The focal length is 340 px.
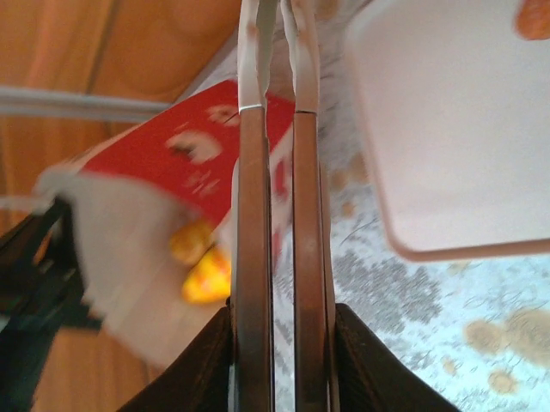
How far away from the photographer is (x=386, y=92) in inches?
13.71

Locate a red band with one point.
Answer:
[186,154]

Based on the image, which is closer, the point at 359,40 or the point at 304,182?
the point at 304,182

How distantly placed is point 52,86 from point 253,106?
753 millimetres

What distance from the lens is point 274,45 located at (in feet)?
1.581

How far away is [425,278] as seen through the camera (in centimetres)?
33.6

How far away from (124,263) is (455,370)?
0.344 m

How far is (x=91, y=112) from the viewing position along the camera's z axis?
2.447 ft

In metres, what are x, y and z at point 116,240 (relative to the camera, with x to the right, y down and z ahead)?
(-0.159, 0.031, 0.332)

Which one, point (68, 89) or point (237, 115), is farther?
point (68, 89)

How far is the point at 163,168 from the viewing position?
0.243 metres

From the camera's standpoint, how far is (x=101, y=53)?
1.945 feet

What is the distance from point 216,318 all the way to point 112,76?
2.385 feet

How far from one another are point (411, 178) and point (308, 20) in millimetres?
268

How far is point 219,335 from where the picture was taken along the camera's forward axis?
7.3cm

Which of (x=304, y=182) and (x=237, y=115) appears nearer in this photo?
(x=304, y=182)

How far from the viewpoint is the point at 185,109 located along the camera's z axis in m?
0.316

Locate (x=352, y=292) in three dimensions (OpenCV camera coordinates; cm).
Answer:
(9.4, 10.3, 41.3)
